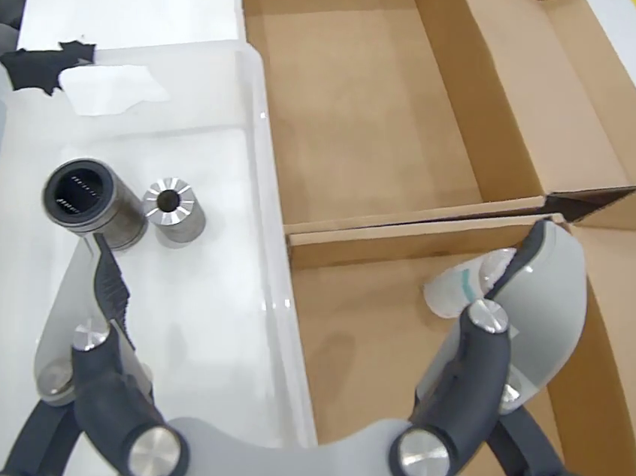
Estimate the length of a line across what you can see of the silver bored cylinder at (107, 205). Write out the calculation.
Actual size ≈ 7.7 cm
Endpoints: (49, 179), (147, 224)
Size in the image = √((147 − 49)² + (224 − 179)²) = 108 px
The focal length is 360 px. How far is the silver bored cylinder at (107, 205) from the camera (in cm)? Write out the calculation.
Depth = focal length × actual size ÷ size in the image = 360 × 7.7 ÷ 108 = 25.7 cm
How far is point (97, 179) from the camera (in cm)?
26.4
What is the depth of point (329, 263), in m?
0.298
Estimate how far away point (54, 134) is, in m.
0.319
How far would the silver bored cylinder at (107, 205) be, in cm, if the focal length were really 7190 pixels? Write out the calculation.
Depth = focal length × actual size ÷ size in the image = 7190 × 7.7 ÷ 108 = 512.6 cm
